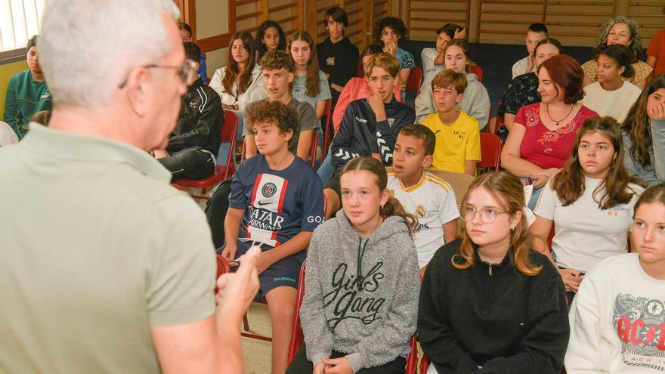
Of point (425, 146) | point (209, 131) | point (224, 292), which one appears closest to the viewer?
point (224, 292)

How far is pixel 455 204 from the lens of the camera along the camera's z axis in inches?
129

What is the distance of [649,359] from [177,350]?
6.33ft

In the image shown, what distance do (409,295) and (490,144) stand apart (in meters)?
2.12

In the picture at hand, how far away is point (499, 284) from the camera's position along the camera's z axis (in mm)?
2309

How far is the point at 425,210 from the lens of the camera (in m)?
3.29

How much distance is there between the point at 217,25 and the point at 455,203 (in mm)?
4479

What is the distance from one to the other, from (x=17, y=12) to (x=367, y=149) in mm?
2911

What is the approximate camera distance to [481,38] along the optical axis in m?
13.2

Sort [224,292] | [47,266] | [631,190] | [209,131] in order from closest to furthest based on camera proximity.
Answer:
[47,266] → [224,292] → [631,190] → [209,131]

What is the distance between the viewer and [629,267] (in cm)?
235

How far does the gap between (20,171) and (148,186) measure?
20cm

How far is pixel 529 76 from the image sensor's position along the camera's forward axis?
4.89 meters

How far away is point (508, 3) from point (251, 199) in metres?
11.0

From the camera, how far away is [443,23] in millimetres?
13188

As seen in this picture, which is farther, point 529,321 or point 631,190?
point 631,190

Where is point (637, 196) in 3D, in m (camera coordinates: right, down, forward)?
(1.39, 0.04, 2.91)

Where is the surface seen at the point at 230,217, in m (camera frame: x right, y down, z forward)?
(-0.54, 0.16, 3.38)

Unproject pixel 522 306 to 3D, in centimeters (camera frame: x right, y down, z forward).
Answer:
(67, 42, 225)

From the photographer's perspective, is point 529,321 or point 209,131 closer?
point 529,321

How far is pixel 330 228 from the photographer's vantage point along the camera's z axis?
8.77ft

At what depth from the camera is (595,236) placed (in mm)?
2969

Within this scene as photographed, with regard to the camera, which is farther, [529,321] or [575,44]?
[575,44]
